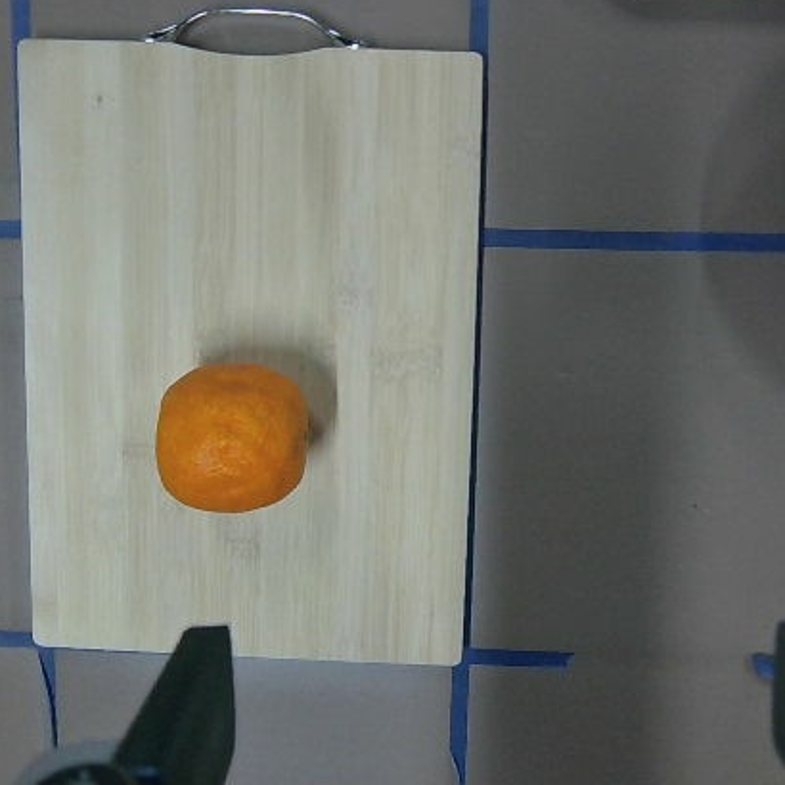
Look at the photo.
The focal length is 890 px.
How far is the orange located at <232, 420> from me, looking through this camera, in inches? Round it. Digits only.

17

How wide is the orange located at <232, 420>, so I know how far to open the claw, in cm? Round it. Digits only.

7

